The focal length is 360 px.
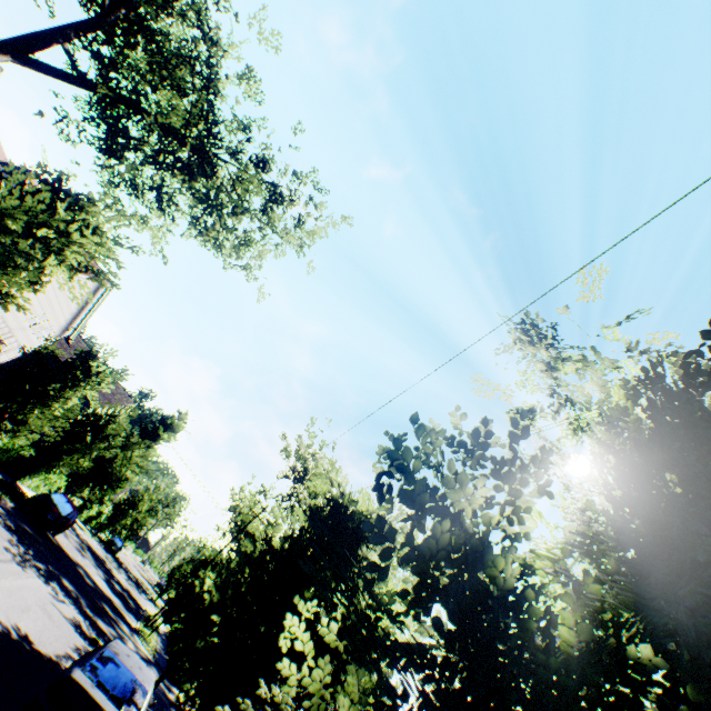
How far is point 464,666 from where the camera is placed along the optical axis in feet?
4.29

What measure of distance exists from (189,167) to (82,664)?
1399 cm

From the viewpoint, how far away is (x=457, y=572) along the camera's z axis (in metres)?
1.45

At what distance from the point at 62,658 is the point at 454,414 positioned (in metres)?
14.7

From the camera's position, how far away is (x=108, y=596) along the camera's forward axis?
23.2 meters

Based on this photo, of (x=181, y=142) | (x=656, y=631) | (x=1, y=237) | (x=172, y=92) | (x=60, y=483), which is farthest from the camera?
(x=60, y=483)

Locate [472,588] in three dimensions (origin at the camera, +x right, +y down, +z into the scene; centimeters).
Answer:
(40, 80, 122)

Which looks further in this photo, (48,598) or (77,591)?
(77,591)

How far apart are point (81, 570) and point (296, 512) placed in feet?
71.8

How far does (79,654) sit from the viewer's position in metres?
11.6

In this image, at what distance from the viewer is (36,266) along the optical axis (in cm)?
796

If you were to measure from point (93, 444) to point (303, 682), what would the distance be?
935 inches

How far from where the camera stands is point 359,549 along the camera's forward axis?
25.3 ft

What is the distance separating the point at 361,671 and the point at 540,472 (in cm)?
119

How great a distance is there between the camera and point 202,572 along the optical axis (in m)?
13.6

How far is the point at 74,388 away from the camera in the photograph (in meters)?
14.4

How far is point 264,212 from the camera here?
1706 cm

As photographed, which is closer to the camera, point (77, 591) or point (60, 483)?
point (77, 591)

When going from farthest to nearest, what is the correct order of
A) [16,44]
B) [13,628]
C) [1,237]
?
[16,44] → [13,628] → [1,237]

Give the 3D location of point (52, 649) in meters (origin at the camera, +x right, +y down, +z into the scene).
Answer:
(-8.63, 8.38, 10.13)

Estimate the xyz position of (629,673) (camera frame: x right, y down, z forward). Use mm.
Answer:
(836, 971, 1085)

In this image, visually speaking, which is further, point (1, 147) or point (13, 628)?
point (1, 147)

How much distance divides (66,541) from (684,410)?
3290 centimetres
